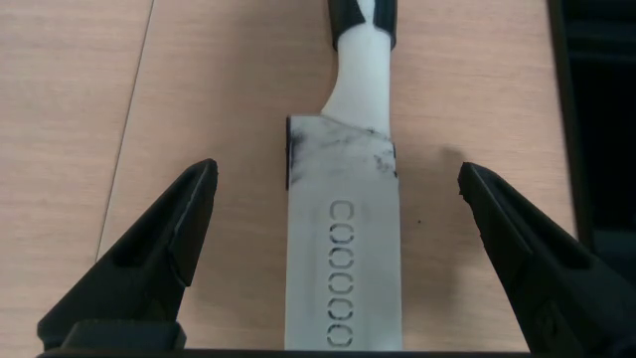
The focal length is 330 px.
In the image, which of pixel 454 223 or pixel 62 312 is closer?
pixel 62 312

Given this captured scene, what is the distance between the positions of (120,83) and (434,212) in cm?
16.9

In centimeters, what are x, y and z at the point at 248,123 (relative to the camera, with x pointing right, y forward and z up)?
(-3.3, 15.8, 2.7)

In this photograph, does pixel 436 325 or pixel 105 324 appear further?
pixel 436 325

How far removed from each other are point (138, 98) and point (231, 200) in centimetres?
7.2

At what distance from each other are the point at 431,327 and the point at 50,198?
0.185 metres

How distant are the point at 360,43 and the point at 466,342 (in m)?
0.136

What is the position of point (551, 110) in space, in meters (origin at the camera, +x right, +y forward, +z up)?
(0.115, 0.157, 0.033)

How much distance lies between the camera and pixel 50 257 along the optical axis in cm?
14.5

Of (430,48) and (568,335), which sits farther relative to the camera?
(430,48)

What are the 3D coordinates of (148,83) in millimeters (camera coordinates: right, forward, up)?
(-85, 163, 48)

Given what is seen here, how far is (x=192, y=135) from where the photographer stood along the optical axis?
158 mm

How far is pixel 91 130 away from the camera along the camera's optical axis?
0.162 meters

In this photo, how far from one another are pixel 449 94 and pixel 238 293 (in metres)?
0.137

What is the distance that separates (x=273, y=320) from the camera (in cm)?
13.8

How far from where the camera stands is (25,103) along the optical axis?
0.166 m

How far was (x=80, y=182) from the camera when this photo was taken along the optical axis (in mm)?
155

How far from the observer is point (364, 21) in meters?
0.141

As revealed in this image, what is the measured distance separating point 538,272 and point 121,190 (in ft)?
0.548

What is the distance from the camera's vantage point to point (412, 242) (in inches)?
5.77

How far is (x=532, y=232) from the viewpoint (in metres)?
0.088
